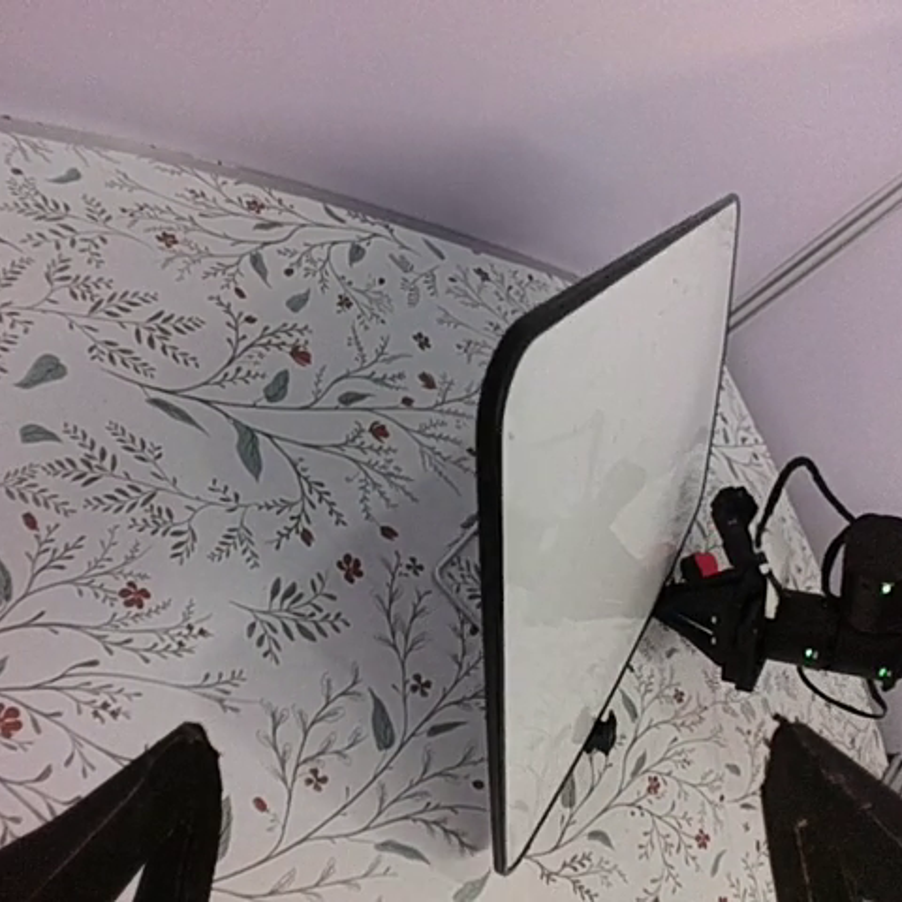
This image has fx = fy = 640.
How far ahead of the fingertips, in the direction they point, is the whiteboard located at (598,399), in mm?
Roughly 139 mm.
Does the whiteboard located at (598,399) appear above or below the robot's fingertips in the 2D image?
Above.
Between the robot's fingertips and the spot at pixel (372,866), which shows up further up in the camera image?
The robot's fingertips.
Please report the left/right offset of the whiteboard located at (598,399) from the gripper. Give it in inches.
Right by 1.4 in.
